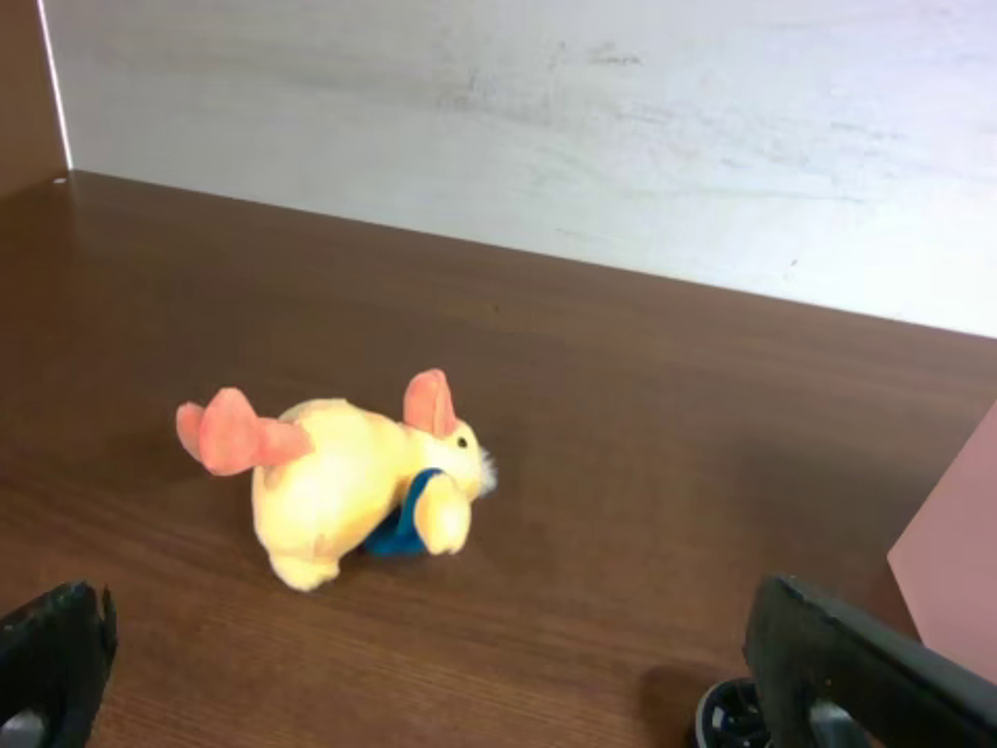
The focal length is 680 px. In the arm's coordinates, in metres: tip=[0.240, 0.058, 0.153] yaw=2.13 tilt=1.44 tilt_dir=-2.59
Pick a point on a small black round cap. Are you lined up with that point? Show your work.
Small black round cap: pixel (728, 713)
Where the gripper would land if lowered vertically: below the picture
Gap right in the picture ≈ 0.118 m
Gap up in the picture ≈ 0.071 m
Picture right, in the arm's axes = (cos(yaw), sin(yaw)) = (cos(2.13), sin(2.13)) = (-0.531, 0.848)
Picture up, in the arm's axes = (-sin(yaw), cos(yaw)) = (-0.848, -0.531)
Move = gap right × picture right + gap up × picture up = 0.118 × (-0.531, 0.848) + 0.071 × (-0.848, -0.531) = (-0.123, 0.062) m
New position = tip + move = (0.240, 0.058) + (-0.123, 0.062) = (0.117, 0.120) m
Length of the move = √((-0.123)² + 0.062²) = 0.138 m
Lined up (within 0.02 m)? 0.138 ≥ 0.02, so no
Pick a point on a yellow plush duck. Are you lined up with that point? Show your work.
Yellow plush duck: pixel (339, 489)
Where the gripper would land if lowered vertically: below the picture
Gap right in the picture ≈ -0.029 m
Gap up in the picture ≈ 0.140 m
Picture right, in the arm's axes = (cos(yaw), sin(yaw)) = (cos(2.13), sin(2.13)) = (-0.531, 0.848)
Picture up, in the arm's axes = (-sin(yaw), cos(yaw)) = (-0.848, -0.531)
Move = gap right × picture right + gap up × picture up = -0.029 × (-0.531, 0.848) + 0.140 × (-0.848, -0.531) = (-0.103, -0.099) m
New position = tip + move = (0.240, 0.058) + (-0.103, -0.099) = (0.137, -0.041) m
Length of the move = √((-0.103)² + (-0.099)²) = 0.143 m
Lined up (within 0.02 m)? 0.143 ≥ 0.02, so no
